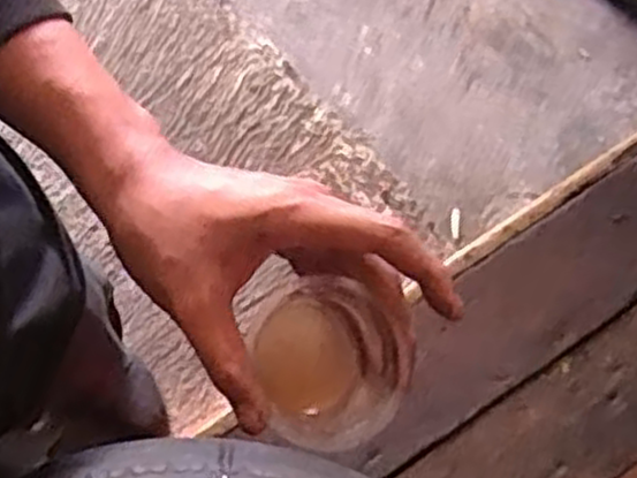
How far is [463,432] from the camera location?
707 mm

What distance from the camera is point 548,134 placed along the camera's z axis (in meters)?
1.55

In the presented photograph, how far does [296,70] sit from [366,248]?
110.9cm

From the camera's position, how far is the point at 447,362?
713mm

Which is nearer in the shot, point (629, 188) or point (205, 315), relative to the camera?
point (205, 315)

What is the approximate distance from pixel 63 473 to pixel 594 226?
18.36 inches

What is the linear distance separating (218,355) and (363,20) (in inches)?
52.23

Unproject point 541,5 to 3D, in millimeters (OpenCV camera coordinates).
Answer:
(389, -413, 1618)

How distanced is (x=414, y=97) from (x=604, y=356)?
91.5 cm

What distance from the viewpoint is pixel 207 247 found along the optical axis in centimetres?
36.8

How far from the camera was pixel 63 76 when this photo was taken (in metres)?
0.38

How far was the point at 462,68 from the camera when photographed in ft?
5.26

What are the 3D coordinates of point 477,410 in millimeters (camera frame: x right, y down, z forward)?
(121, 133, 710)

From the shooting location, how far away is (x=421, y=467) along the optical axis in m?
0.70

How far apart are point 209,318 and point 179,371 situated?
99.5cm

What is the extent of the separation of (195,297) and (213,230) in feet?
0.09

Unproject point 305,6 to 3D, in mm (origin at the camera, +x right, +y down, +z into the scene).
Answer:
(-26, -409, 1562)

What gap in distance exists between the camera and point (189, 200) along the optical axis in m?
0.37

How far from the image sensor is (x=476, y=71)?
1594 mm

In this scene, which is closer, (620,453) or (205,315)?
(205,315)
